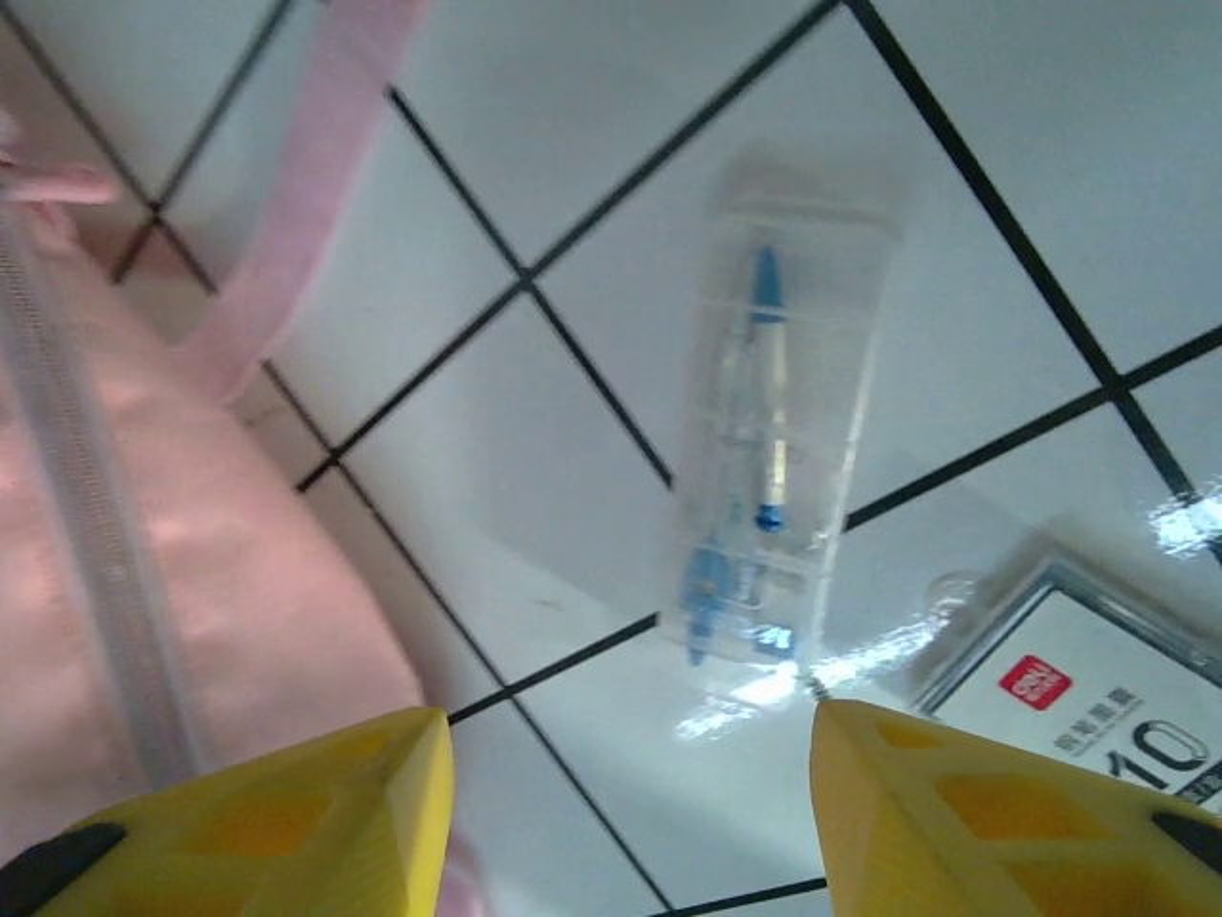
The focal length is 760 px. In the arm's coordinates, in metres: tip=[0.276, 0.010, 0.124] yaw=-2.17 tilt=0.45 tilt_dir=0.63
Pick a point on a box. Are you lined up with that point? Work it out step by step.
Box: pixel (1089, 719)
Going straight down, the gripper lands at: (806, 472)
Error right in the picture ≈ 0.070 m
Error up in the picture ≈ -0.051 m
Picture right, in the arm's axes = (cos(yaw), sin(yaw)) = (cos(-2.17), sin(-2.17)) = (-0.564, -0.826)
Picture up, in the arm's axes = (-sin(yaw), cos(yaw)) = (0.826, -0.564)
Move = error right * picture right + error up * picture up = 0.070 * (-0.564, -0.826) + (-0.051) * (0.826, -0.564) = (-0.082, -0.029) m
New position = tip + move = (0.276, 0.010) + (-0.082, -0.029) = (0.194, -0.019) m
Length of the move = sqrt((-0.082)^2 + (-0.029)^2) = 0.087 m
Lined up (within 0.02 m)? 0.087 >= 0.02, so no
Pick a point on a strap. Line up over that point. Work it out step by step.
Strap: pixel (316, 184)
Going straight down, the gripper lands at: (806, 472)
Error right in the picture ≈ -0.144 m
Error up in the picture ≈ 0.073 m
Picture right, in the arm's axes = (cos(yaw), sin(yaw)) = (cos(-2.17), sin(-2.17)) = (-0.564, -0.826)
Picture up, in the arm's axes = (-sin(yaw), cos(yaw)) = (0.826, -0.564)
Move = error right * picture right + error up * picture up = -0.144 * (-0.564, -0.826) + 0.073 * (0.826, -0.564) = (0.142, 0.078) m
New position = tip + move = (0.276, 0.010) + (0.142, 0.078) = (0.418, 0.088) m
Length of the move = sqrt(0.142^2 + 0.078^2) = 0.162 m
Already lined up (within 0.02 m)? 0.162 >= 0.02, so no
